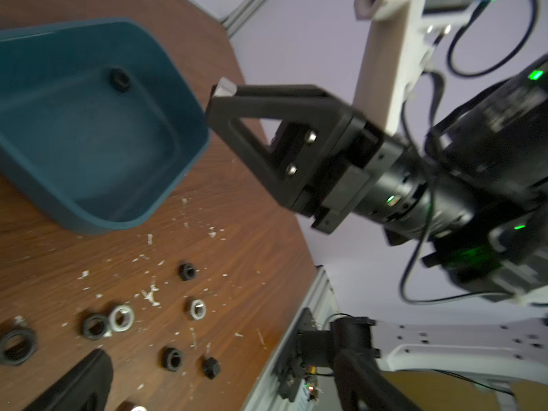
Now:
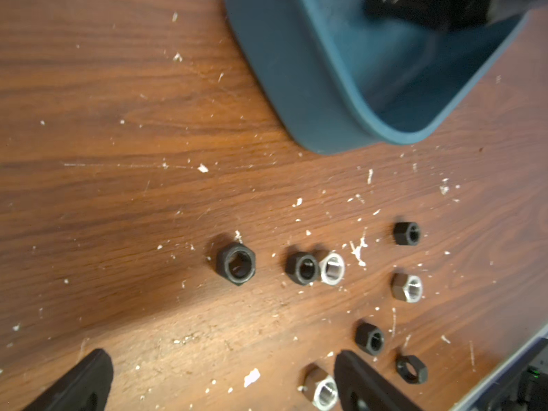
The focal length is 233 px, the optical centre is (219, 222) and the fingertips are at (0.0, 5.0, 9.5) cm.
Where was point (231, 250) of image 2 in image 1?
[5, 337]
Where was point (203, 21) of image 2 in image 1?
out of view
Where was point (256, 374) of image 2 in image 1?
out of view
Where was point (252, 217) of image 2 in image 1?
[34, 299]
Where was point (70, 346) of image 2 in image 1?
out of view
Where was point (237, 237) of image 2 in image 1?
[18, 322]
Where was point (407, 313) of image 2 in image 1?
[204, 327]
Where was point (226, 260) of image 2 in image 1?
out of view
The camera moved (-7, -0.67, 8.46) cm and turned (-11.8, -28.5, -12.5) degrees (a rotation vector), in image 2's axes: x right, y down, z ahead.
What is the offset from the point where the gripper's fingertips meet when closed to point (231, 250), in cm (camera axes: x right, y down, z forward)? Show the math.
Same point in image 1: (5, 337)
Lens distortion: small
Corrected for the turn = (5, 337) rotated by (11.8, 28.5, 12.5) degrees = (157, 238)
Shift in x = 157 − 231 = -74 px
Pixels from centre = 157 − 219 = -62 px
Depth = (focal length × move right − pixels from centre × move ahead) / shift = (233 × (-7) − (-62) × 8.46) / (-74) = (-1631 − (-524.52)) / (-74) = -1106.48 / (-74) = 15.0 cm
Right of the camera ≈ 0.8 cm
Down from the camera ≈ 1.6 cm
From the fingertips = (right, down, depth) − fingertips = (0.8, 1.6, 15.0) − (0.0, 5.0, 9.5) = (0.8, -3.4, 5.5) cm
Between the fingers? no
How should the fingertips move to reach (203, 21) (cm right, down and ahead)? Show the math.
Same point in image 1: out of view, so can't triangulate
Depth ≈ 15.4 cm
Right of the camera ≈ -1.1 cm
Down from the camera ≈ -12.4 cm
From the fingertips = (right, down, depth) − fingertips = (-1.1, -12.4, 15.4) − (0.0, 5.0, 9.5) = (-1.1, -17.4, 5.9) cm
Between the fingers? no
